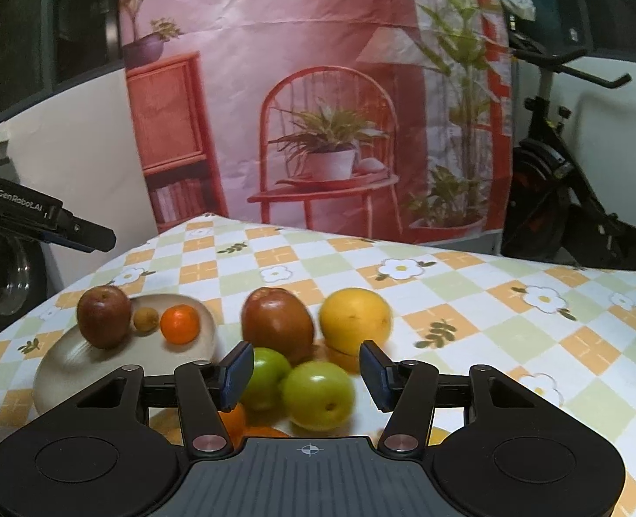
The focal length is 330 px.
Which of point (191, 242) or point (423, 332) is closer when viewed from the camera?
point (423, 332)

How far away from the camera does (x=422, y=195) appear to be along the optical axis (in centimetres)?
103.1

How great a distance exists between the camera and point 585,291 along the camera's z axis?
29.8 centimetres

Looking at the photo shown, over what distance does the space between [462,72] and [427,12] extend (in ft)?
0.771

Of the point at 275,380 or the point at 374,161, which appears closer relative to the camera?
the point at 275,380

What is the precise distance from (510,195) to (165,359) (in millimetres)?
1331

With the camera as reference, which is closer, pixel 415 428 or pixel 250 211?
pixel 415 428

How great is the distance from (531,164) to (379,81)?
681 millimetres

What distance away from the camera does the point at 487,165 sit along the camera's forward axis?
3.404 ft

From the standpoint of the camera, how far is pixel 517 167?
1089 millimetres

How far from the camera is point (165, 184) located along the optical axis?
80.6 centimetres

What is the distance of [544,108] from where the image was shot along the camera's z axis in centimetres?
90.5

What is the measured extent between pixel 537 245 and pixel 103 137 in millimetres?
1710

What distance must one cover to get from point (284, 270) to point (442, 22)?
97.5cm

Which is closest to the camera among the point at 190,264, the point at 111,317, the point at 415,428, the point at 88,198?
the point at 415,428

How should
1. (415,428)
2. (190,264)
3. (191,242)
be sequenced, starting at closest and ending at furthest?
(415,428)
(190,264)
(191,242)

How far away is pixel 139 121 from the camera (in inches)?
28.26

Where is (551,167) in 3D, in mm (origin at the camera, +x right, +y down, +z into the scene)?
(853, -339, 936)

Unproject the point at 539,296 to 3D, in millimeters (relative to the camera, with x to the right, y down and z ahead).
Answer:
(251, 40, 305)

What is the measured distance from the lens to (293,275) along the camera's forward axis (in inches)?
15.83

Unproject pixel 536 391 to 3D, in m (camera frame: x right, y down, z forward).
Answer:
(0.171, 0.100, 0.196)

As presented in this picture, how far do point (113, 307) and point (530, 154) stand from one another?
1.339m

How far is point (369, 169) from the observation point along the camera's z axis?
951 mm
